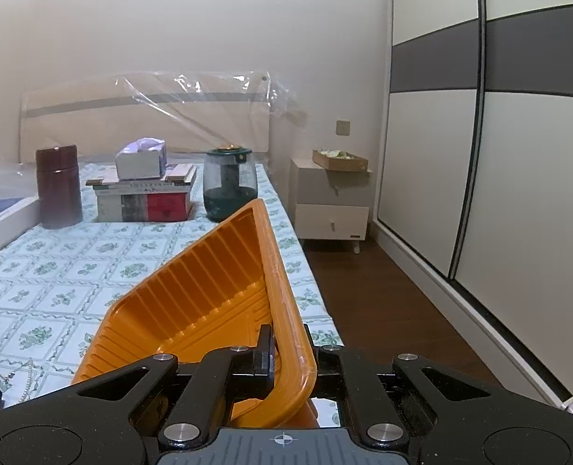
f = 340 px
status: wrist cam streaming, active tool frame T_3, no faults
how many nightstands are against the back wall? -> just one
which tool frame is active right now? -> T_3
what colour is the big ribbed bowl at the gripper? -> The bowl is orange.
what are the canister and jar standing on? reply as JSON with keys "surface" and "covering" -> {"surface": "table", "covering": "light patterned cloth"}
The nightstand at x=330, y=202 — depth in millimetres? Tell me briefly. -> It's 1791 millimetres away.
